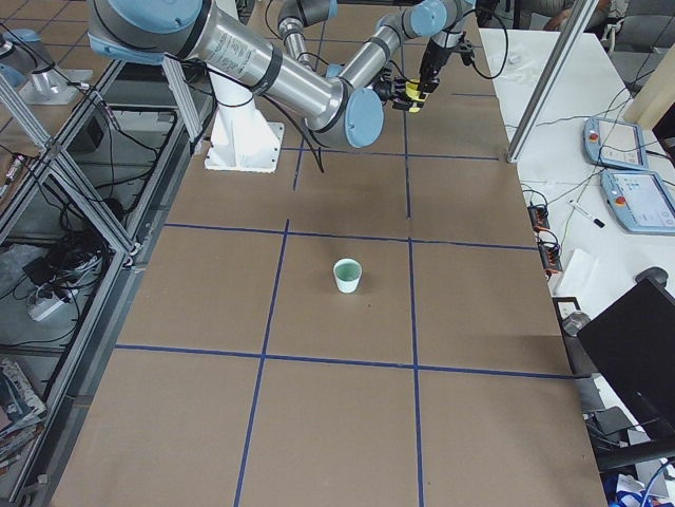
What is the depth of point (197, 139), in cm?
143.5
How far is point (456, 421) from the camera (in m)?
0.933
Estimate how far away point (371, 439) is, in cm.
91.0
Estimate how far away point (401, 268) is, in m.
1.180
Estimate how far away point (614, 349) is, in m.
0.884
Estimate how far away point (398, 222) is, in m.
1.282
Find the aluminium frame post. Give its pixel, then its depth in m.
(580, 17), 1.014 m
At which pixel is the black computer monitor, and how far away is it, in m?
(631, 345), 0.832 m
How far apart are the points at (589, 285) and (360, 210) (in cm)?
77.9
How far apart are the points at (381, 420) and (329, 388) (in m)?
0.146
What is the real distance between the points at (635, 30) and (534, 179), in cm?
201.7
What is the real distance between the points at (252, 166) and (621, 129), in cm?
163.9
